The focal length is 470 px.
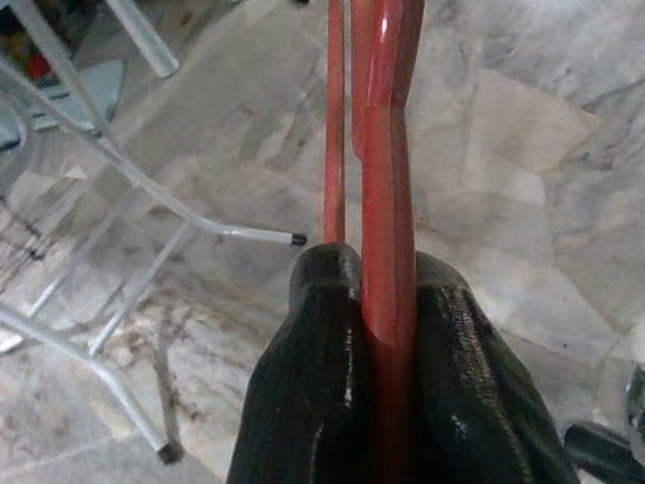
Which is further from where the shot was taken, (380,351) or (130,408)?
(130,408)

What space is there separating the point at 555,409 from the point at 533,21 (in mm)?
1026

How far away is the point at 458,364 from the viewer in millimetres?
58

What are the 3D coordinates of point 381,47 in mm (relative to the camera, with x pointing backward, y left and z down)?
(-76, -10, -32)

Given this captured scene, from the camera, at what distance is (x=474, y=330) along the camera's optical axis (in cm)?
6.2

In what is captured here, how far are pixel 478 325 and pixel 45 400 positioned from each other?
121.8cm

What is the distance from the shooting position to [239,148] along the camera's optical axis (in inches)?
51.43

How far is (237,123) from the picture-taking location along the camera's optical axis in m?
1.372

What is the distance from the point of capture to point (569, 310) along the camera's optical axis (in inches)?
31.44

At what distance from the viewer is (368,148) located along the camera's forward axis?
0.077 metres

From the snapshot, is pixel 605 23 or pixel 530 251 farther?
pixel 605 23

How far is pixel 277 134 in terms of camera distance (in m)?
1.288

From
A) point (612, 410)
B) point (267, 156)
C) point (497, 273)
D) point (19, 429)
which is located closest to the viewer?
point (612, 410)

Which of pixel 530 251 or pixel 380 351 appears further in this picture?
pixel 530 251

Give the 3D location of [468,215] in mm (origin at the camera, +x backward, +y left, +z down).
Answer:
(-964, -310, -55)

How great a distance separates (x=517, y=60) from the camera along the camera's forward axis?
1.167 meters

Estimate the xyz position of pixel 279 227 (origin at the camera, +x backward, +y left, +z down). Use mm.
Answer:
(-1104, 99, -35)

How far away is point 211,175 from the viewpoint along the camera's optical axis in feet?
4.193

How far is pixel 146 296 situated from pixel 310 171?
19.62 inches

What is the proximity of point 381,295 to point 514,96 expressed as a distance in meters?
1.192

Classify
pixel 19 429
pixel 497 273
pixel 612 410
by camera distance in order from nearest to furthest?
pixel 612 410, pixel 497 273, pixel 19 429

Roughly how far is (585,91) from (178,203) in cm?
95.1
